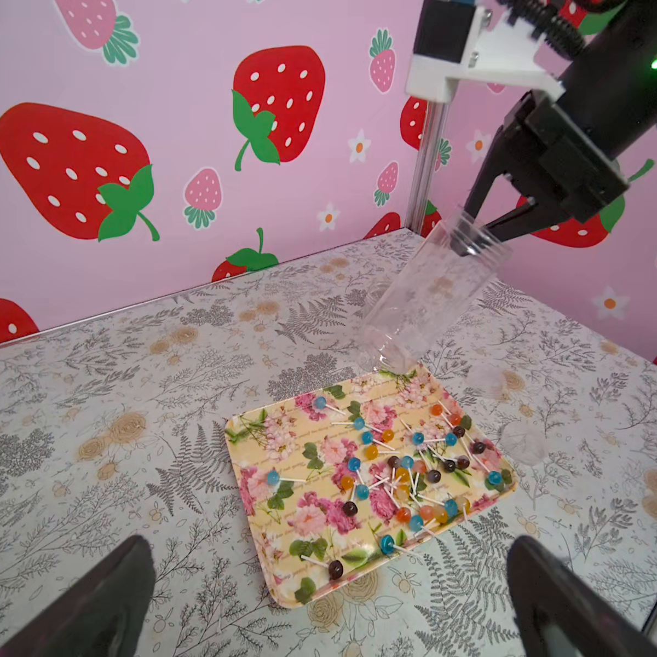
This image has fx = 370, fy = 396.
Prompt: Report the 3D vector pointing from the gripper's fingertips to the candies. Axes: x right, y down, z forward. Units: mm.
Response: (87, 88, 315)

